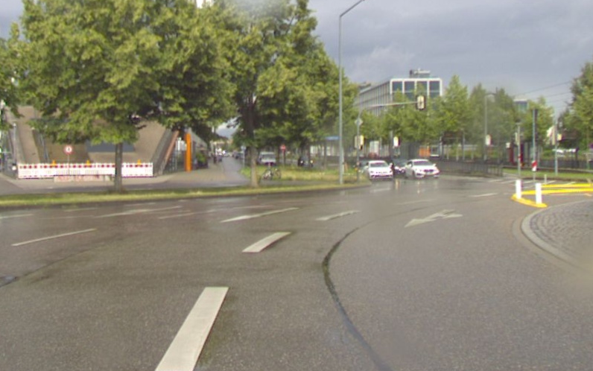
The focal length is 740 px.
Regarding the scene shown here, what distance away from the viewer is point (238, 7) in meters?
37.8

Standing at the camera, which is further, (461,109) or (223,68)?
(461,109)

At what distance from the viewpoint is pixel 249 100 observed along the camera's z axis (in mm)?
39405

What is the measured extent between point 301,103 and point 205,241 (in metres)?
24.3

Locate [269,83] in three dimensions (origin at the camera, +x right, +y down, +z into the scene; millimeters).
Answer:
(-1338, -4705, 35345)

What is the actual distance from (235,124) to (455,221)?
2468cm

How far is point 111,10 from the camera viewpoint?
2992 cm

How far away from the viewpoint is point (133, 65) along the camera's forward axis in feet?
93.8

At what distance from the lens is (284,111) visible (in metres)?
36.5

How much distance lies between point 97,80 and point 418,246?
20.9 meters

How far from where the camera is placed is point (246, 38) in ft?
118

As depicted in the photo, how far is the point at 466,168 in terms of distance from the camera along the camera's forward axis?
6440cm

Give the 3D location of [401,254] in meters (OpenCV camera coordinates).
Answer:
(1.43, 0.92, 10.71)

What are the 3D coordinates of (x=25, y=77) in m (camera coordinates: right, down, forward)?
(-11.38, -4.38, 29.90)

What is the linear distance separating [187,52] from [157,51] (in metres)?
2.31

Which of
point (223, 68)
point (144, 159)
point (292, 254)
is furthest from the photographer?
point (144, 159)

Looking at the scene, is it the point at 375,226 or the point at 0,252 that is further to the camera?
the point at 375,226

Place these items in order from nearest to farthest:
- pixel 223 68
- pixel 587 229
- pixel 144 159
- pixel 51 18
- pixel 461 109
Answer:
pixel 587 229 → pixel 223 68 → pixel 51 18 → pixel 144 159 → pixel 461 109

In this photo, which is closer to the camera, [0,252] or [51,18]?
[0,252]

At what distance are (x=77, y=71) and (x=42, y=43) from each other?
2.86m

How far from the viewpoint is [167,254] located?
10799 millimetres

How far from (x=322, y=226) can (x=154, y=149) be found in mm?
50001

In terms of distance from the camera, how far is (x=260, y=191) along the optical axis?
35.1 meters
